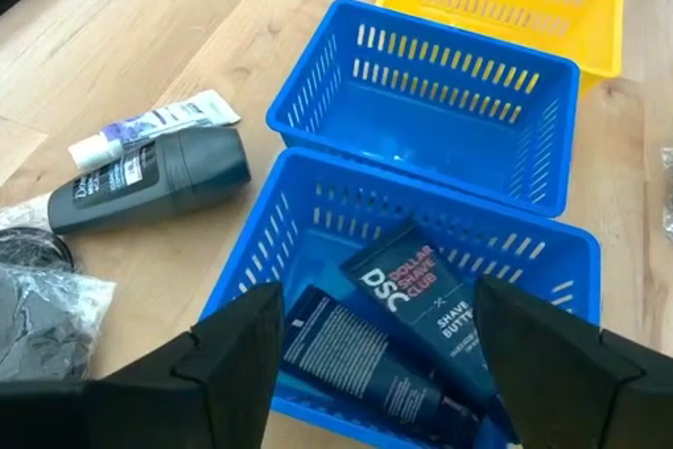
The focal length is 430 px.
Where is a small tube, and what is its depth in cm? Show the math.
Position in the image: (156, 123)
Edge pixels: (71, 153), (228, 104)
Span in the image = √((228 - 71)² + (153 - 104)²) = 164 px
Actual span ≈ 10.1 cm
Depth = focal length × actual span / span in the image = 430 × 10.1 / 164 = 26.5 cm
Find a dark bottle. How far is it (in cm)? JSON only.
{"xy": [149, 182], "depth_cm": 21.7}
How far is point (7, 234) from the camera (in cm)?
22.8
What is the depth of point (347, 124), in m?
0.29
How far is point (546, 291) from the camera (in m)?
0.21
